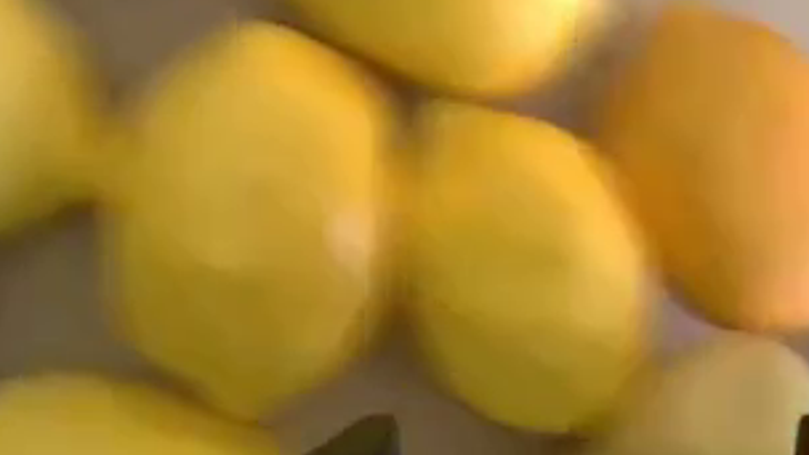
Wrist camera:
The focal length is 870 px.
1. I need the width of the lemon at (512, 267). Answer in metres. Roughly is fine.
approx. 0.05 m
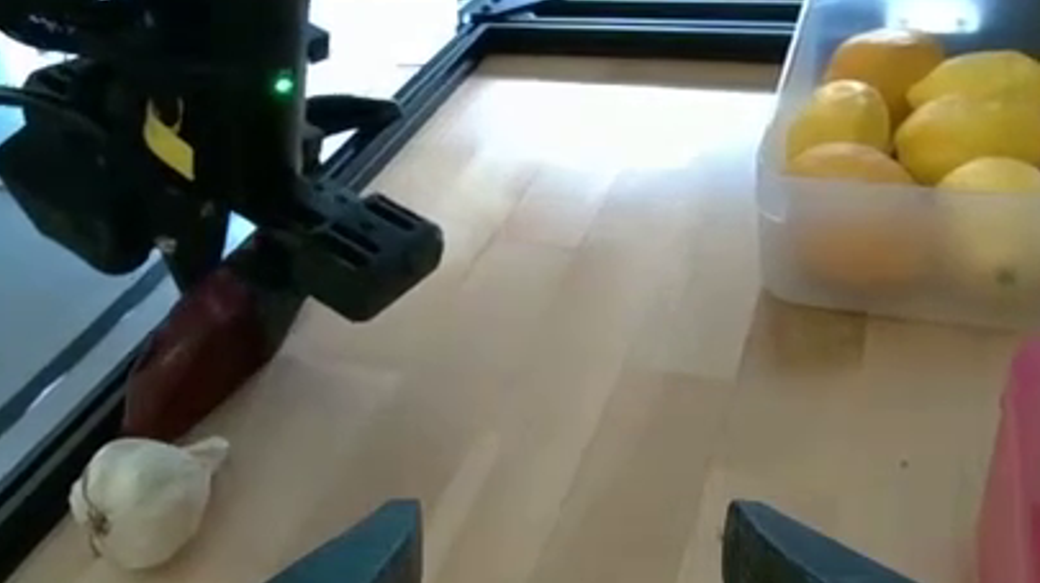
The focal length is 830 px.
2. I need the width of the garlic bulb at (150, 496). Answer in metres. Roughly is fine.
approx. 0.05 m
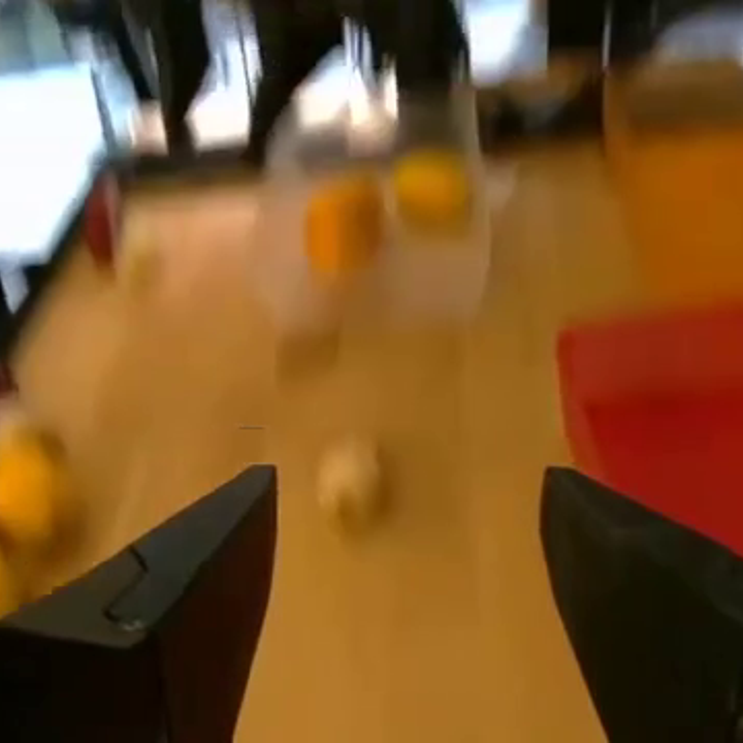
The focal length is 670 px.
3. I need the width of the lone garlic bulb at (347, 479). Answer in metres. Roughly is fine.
approx. 0.04 m
